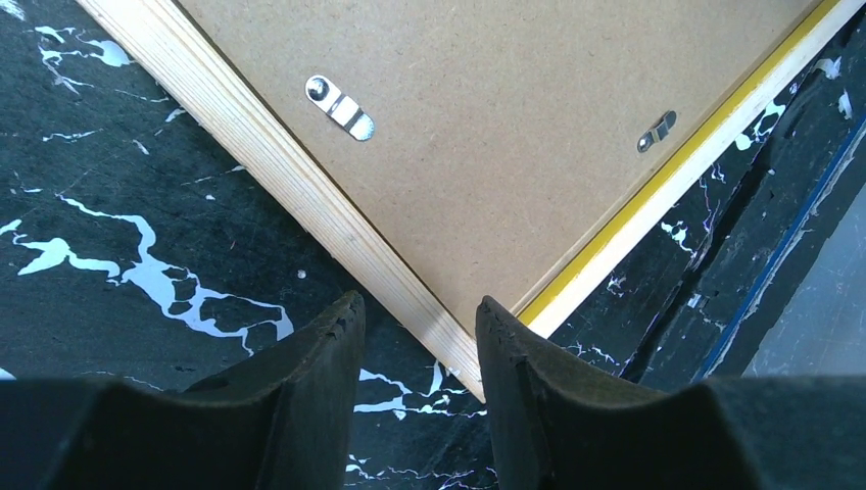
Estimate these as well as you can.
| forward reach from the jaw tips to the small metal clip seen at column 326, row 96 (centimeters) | 3.6 |
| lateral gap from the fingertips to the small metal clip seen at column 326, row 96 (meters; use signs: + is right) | -0.027 |
